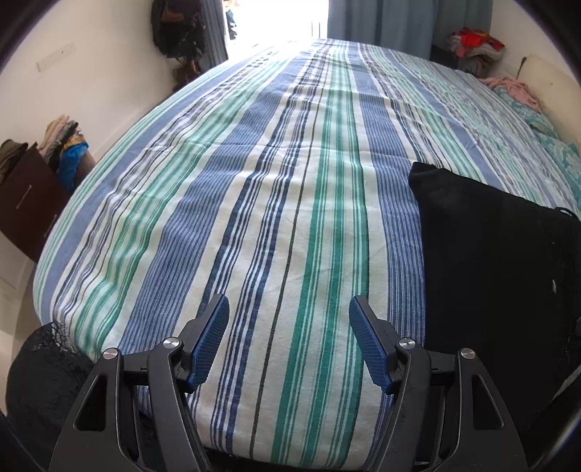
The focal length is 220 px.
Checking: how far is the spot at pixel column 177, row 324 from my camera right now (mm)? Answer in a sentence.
From the lens, the spot at pixel column 177, row 324 is about 146mm away.
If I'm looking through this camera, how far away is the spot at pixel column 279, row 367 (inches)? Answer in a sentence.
The distance between the lens and the spot at pixel column 279, row 367 is 5.0in.
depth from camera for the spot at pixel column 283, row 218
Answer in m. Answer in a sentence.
The camera sees the spot at pixel column 283, row 218 at a depth of 0.197m.
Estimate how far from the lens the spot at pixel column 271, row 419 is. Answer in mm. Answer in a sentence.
The estimated depth of the spot at pixel column 271, row 419 from the camera is 108mm.
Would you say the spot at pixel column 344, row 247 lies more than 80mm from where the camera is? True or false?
true
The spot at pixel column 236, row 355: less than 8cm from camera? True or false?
false
